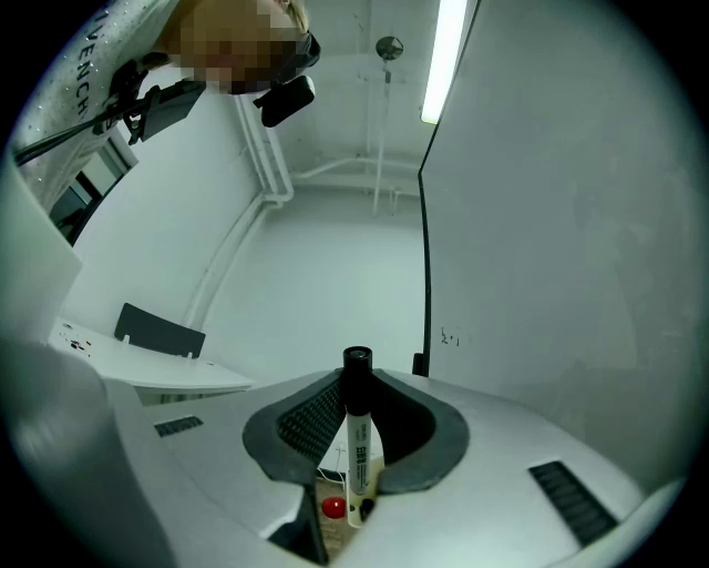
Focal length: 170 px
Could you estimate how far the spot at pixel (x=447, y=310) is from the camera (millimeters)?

233 millimeters

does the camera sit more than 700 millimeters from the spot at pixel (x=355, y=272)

Yes

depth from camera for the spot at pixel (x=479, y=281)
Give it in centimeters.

17.4 centimeters

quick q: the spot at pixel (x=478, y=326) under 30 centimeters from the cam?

Yes

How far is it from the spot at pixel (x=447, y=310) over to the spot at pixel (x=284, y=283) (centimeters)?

174.0 centimeters

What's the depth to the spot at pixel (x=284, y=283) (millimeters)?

1721 millimeters

